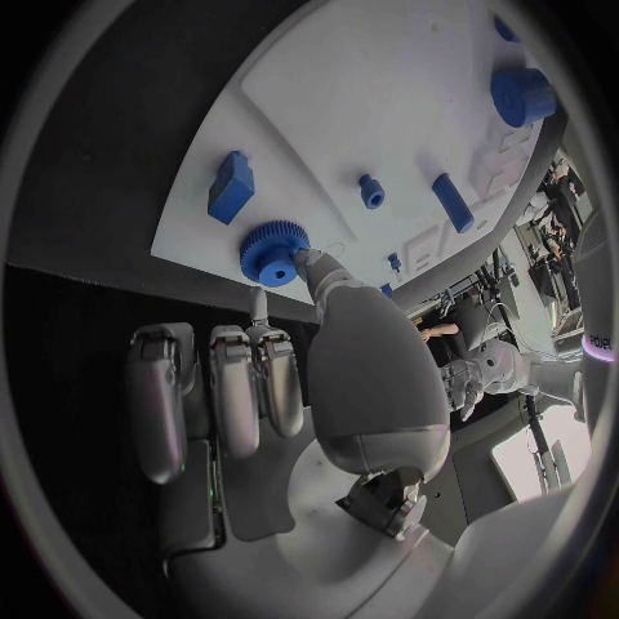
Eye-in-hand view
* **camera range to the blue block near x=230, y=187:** 62 mm
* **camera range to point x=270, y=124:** 64 mm
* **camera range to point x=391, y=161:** 81 mm
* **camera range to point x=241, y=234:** 117 mm
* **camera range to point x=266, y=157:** 78 mm
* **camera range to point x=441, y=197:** 96 mm
